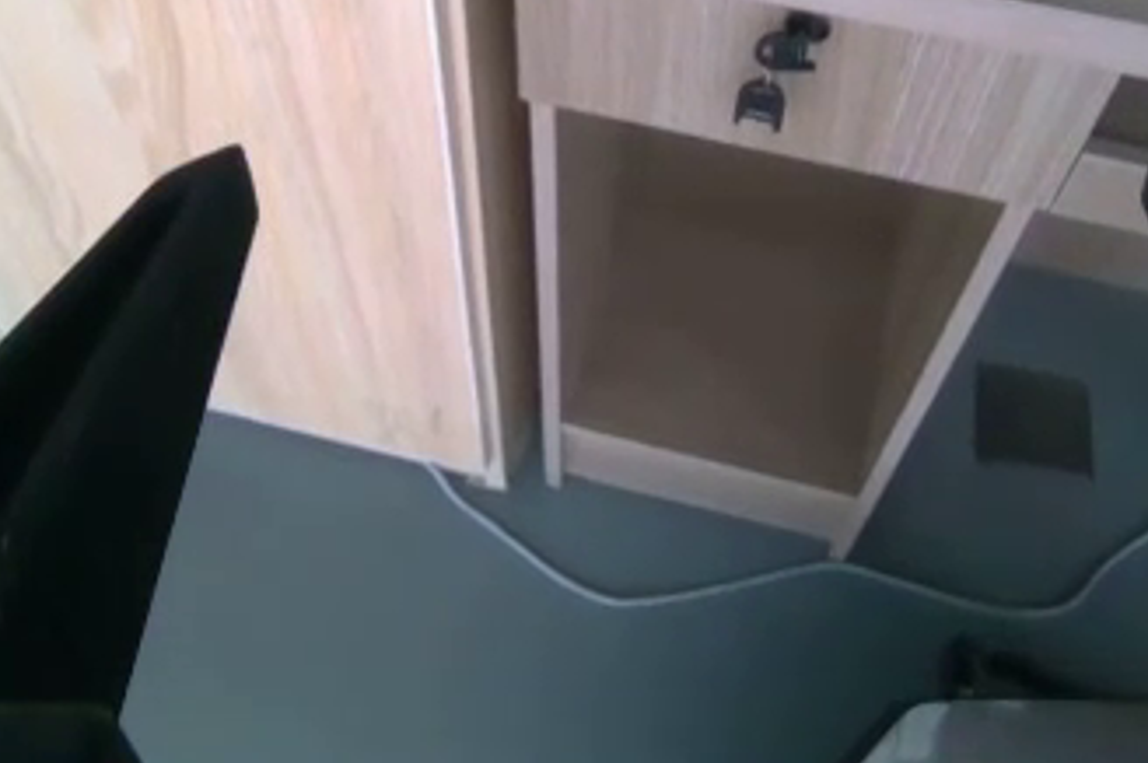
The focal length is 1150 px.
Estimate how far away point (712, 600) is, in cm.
105.6
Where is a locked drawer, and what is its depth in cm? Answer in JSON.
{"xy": [932, 113], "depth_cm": 58.4}
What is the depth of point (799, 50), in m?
0.548
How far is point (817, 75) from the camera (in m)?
0.575
